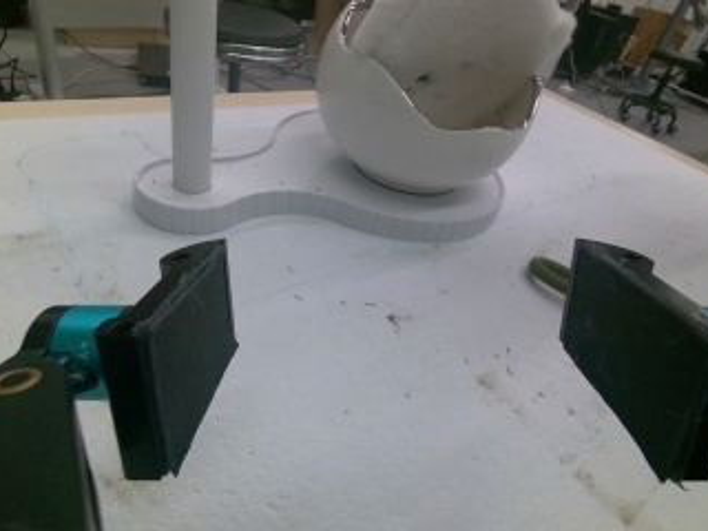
The camera is separated from the surface at 496,494 by 0.169 m.
The surface at 649,308 has a depth from the camera of 0.080 m.
Of the two, the surface at 377,89 and the surface at 122,386, the farther is the surface at 377,89.
The surface at 633,56 lies at roughly 3.661 m from the camera.
In this photo, of the surface at 436,405 and the surface at 405,215, the more distant one is the surface at 405,215.
